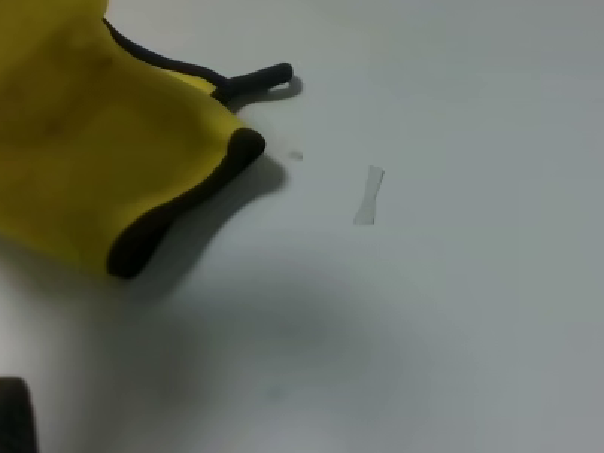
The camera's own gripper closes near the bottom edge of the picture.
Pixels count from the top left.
The distance between the lens and the tiny pale fleck at (294, 157) is 50.6 centimetres.
Laterally, the tiny pale fleck at (294, 157) lies away from the gripper tips by 3.3 centimetres left.
